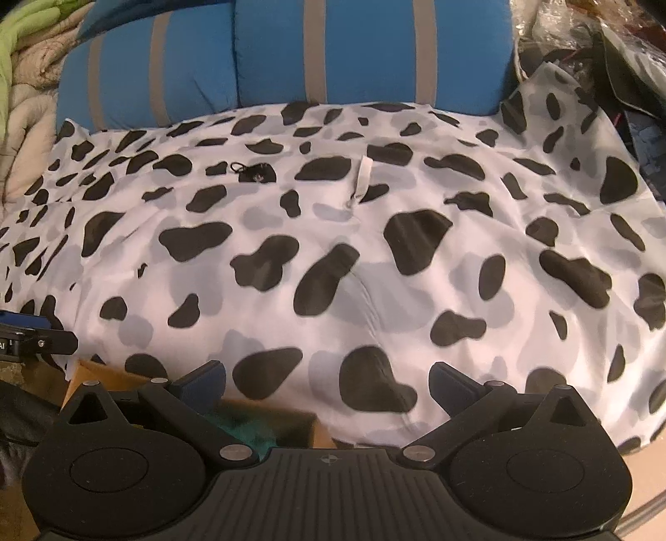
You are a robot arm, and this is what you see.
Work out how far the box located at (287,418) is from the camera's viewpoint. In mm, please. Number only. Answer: 215
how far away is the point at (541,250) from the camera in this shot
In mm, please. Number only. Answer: 265
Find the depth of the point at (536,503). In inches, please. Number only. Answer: 1.4
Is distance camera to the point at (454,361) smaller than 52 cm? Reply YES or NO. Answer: YES
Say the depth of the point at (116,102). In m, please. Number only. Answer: 0.552
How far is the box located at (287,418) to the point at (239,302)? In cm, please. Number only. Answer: 12.1
